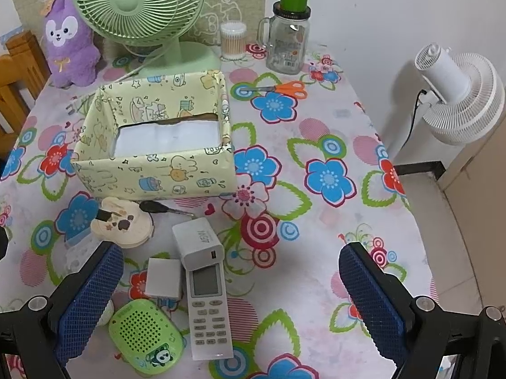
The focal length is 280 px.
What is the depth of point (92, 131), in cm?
34.2
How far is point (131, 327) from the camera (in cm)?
26.6
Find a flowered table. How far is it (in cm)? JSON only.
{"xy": [323, 292], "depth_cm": 29.5}
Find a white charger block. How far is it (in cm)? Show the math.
Pixel: (197, 238)
Opposite edges: (178, 249), (217, 236)
Span in the image = √((217 - 178)² + (249 - 236)²) = 41 px
Actual span ≈ 4.5 cm
Depth = focal length · actual span / span in the image = 280 · 4.5 / 41 = 30.7 cm
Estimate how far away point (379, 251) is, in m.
0.320
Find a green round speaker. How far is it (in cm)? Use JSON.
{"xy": [145, 337], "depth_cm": 26.0}
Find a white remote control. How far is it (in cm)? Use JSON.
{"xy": [208, 303], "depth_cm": 27.7}
